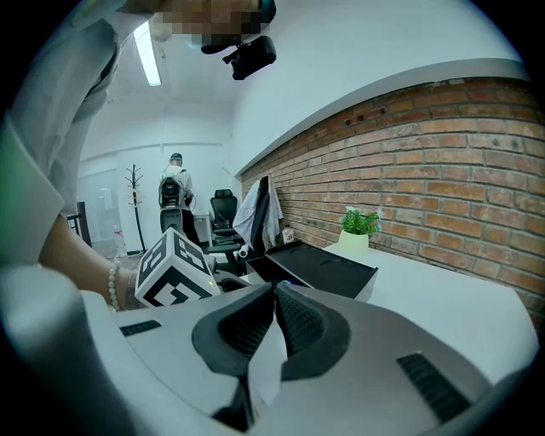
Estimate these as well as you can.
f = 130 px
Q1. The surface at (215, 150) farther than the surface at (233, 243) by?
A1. about 1.20 m

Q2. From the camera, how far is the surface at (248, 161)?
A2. about 1.58 m

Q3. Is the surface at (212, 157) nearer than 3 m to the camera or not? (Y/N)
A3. Y

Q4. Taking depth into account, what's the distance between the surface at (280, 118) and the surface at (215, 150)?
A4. about 2.05 m

